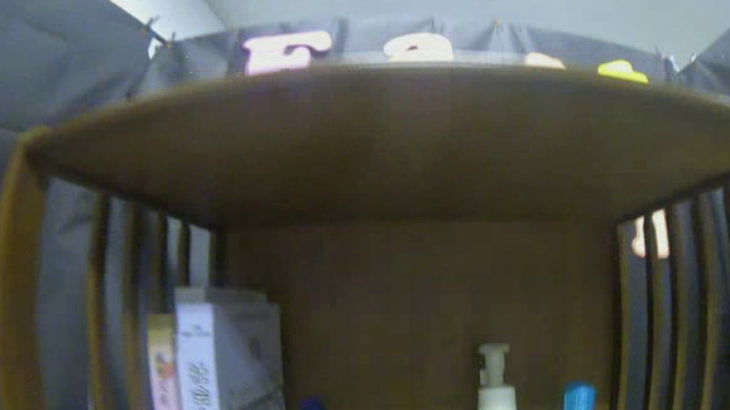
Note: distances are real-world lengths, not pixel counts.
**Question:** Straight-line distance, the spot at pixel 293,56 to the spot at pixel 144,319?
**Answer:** 107.3 cm.

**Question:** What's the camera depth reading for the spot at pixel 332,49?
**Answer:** 121.8 cm.

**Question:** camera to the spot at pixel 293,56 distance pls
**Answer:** 119.1 cm.

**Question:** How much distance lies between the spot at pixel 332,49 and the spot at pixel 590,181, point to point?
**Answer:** 107.7 cm.

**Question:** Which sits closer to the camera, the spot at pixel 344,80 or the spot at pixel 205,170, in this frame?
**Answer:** The spot at pixel 344,80.

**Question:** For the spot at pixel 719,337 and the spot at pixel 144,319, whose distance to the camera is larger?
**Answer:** The spot at pixel 144,319.

